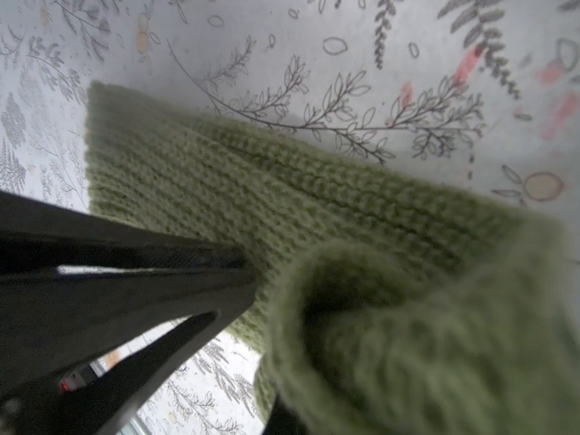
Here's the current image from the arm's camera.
Operator: Pixel (179,104) is how far from pixel (75,167), in meters? Leave out the unit.
Robot: 0.152
Operator: Pixel (196,73) is how far from pixel (440,105), in meters? Leave out the unit.
Robot: 0.121
Operator: Pixel (530,55) is how far from pixel (246,395), in meters? Leave out the unit.
Robot: 0.199
Operator: Does the camera see pixel (196,73) at a greater distance than pixel (440,105)?
Robot: yes
Operator: What's the camera depth reading for pixel (246,395), in meters? Leave out the unit.
Robot: 0.157
Operator: How far away from the viewer does pixel (495,99) sit, in meters? Leave out the unit.
Robot: 0.071
